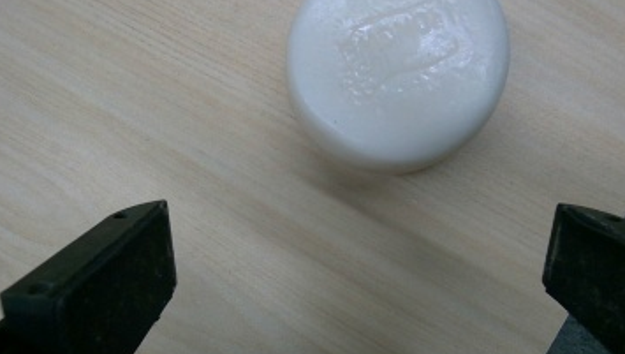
[request] Depth to the spot at (335, 240), please.
[reply] 14.1 cm
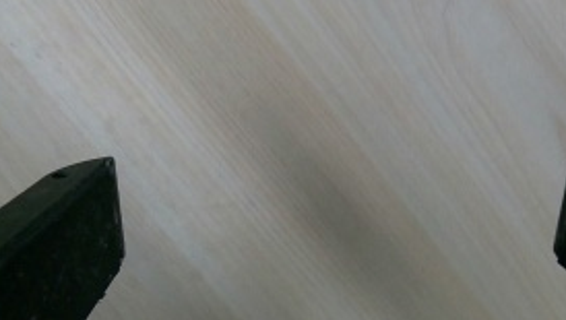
[request] Depth to the spot at (488, 195), please.
[reply] 18.1 cm
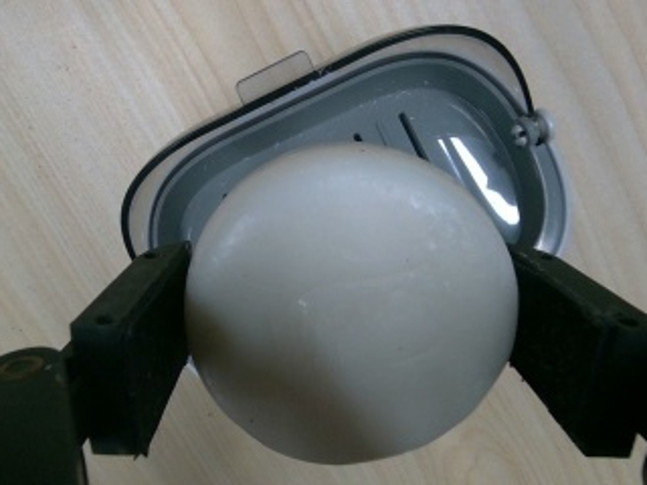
[request] Depth to the spot at (486, 362), please.
[reply] 7.7 cm
